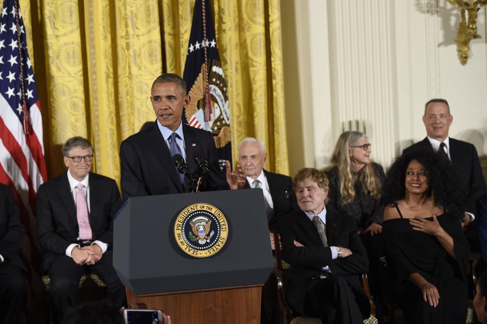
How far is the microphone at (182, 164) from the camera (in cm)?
509.8
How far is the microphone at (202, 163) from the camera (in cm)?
515.2
